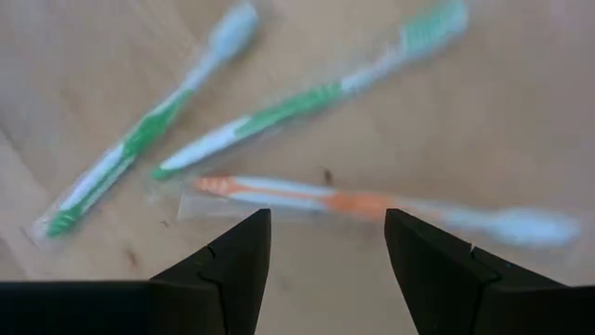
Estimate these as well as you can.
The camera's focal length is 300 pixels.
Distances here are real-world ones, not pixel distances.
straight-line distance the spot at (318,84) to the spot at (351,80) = 0.018 meters
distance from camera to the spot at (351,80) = 0.162 meters
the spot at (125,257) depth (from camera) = 0.192 meters
